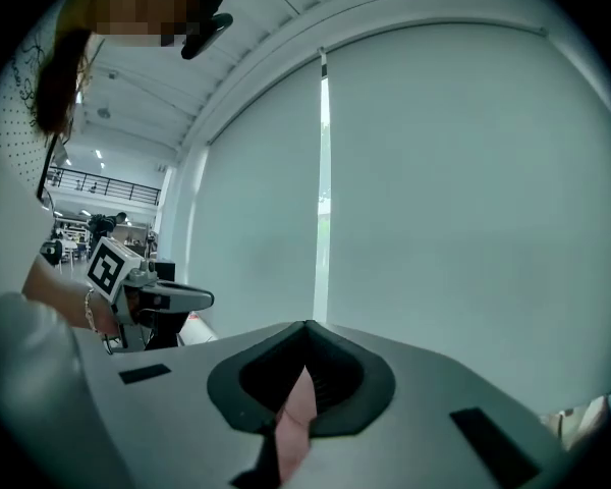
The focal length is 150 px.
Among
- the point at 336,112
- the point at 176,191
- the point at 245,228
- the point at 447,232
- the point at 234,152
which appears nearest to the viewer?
the point at 447,232

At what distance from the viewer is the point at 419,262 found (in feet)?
1.203

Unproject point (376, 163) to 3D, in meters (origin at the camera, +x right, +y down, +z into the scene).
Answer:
(0.242, -0.277, 0.463)

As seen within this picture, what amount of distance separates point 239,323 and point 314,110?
1252 mm

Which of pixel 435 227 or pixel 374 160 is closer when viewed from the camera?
pixel 435 227

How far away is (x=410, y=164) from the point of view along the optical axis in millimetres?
394

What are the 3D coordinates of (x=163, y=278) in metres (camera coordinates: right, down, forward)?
(-0.950, 0.229, 0.799)

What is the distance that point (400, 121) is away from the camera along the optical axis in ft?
1.346

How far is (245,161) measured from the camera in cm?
95.8

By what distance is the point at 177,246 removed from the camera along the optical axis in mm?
1455

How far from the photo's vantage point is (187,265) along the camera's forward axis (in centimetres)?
149.8

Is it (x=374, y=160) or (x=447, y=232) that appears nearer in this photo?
(x=447, y=232)

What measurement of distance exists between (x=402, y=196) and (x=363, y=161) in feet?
0.634

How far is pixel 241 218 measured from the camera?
0.882 metres

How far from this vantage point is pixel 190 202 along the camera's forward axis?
1.555m

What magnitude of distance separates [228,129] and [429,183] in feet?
6.086

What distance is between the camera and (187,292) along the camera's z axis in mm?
180

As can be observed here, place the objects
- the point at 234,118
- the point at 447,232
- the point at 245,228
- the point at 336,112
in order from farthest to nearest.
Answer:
the point at 234,118
the point at 245,228
the point at 336,112
the point at 447,232

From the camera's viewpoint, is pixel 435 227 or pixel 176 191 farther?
pixel 176 191

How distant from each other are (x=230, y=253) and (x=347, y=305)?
0.770 meters

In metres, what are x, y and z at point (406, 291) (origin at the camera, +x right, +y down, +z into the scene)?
(0.284, 0.133, 0.377)

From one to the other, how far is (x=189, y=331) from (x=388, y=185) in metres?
1.759

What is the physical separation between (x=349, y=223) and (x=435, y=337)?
0.432 m
